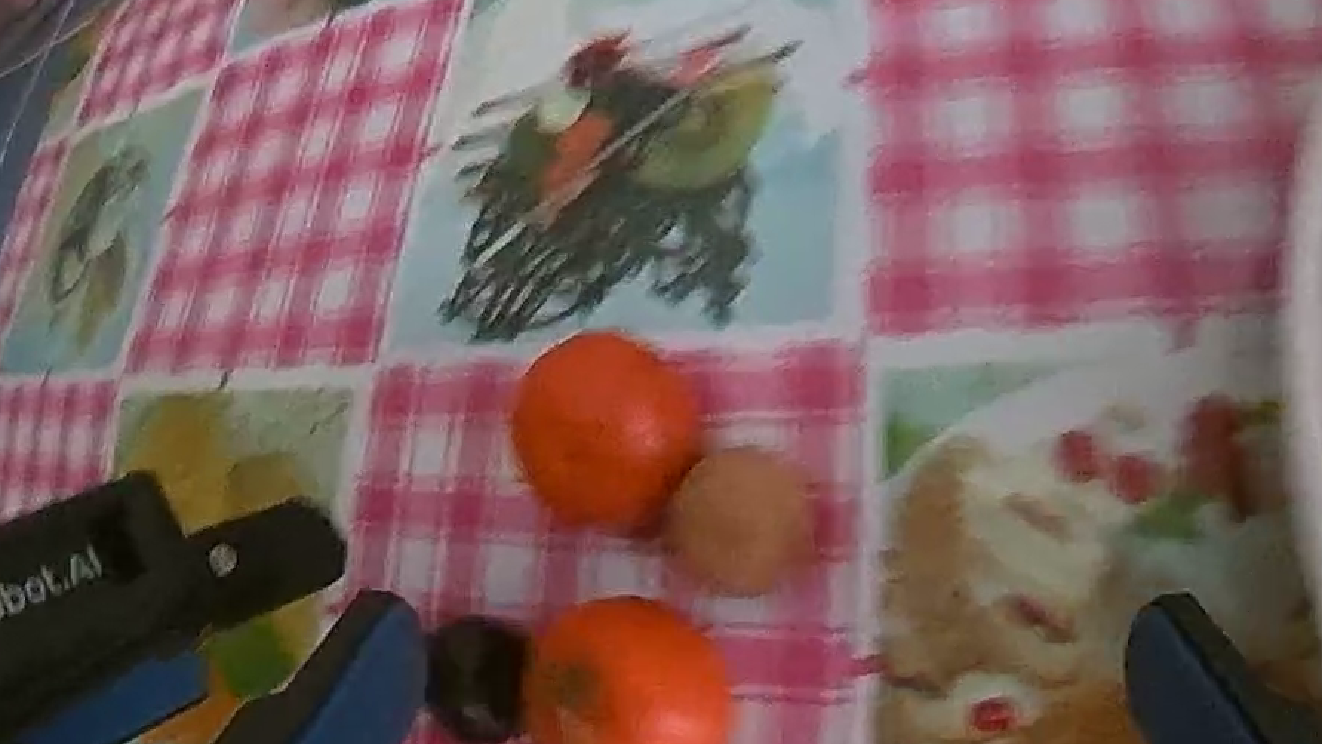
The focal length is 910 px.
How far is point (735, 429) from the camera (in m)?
0.179
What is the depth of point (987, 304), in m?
0.172
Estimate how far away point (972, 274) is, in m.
0.175
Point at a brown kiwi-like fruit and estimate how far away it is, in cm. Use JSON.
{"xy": [734, 519], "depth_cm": 15.1}
